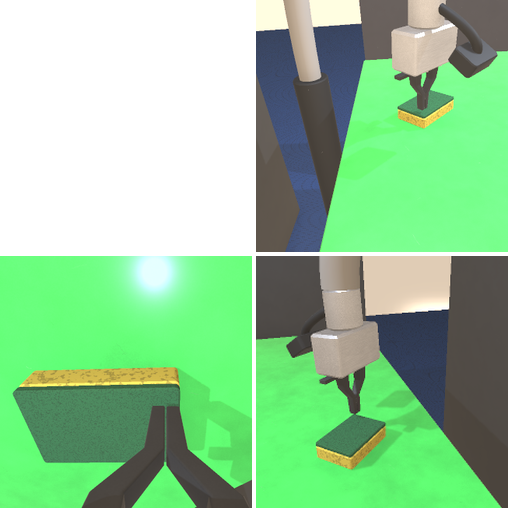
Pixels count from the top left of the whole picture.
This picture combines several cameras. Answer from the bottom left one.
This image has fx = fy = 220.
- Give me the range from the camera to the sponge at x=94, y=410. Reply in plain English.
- The range from the camera to the sponge at x=94, y=410 is 13.9 centimetres.
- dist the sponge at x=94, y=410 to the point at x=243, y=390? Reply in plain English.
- From the sponge at x=94, y=410 to the point at x=243, y=390 it is 10.2 centimetres.
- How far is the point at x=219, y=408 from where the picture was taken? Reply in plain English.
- The z-distance from the camera to the point at x=219, y=408 is 15.8 centimetres.
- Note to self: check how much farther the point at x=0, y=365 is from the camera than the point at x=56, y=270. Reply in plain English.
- Relative to the camera, the point at x=0, y=365 is deeper than the point at x=56, y=270 by 3.9 centimetres.
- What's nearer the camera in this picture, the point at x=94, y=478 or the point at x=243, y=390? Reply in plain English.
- Of the two, the point at x=94, y=478 and the point at x=243, y=390, the one nearest the camera is the point at x=243, y=390.
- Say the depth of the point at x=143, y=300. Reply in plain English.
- The point at x=143, y=300 appears at a camera distance of 12.6 centimetres.
